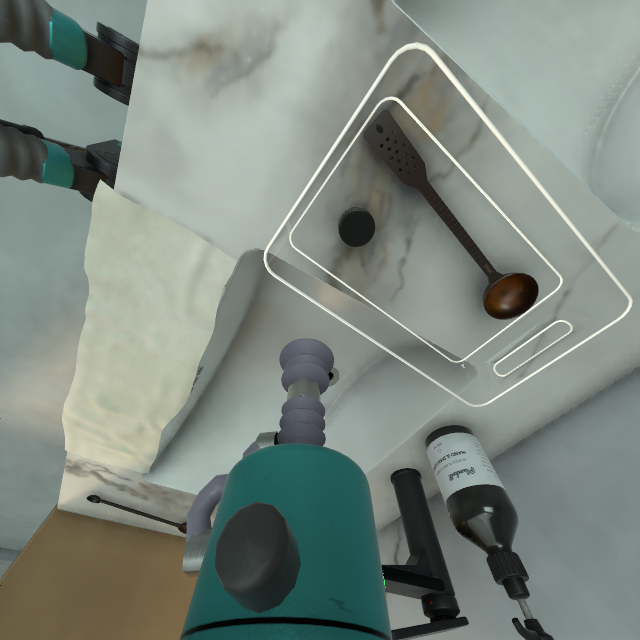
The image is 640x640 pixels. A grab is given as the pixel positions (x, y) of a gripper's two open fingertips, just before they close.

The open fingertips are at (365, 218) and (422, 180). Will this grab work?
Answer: No

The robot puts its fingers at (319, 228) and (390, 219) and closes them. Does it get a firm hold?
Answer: Yes

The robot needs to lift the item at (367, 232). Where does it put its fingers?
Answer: [[328, 239], [382, 207]]

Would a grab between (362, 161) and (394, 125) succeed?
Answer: No

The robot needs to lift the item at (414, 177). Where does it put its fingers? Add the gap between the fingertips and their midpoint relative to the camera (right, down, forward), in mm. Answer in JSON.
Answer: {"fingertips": [[435, 239], [466, 210]], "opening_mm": 33, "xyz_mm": [118, -86, 243]}

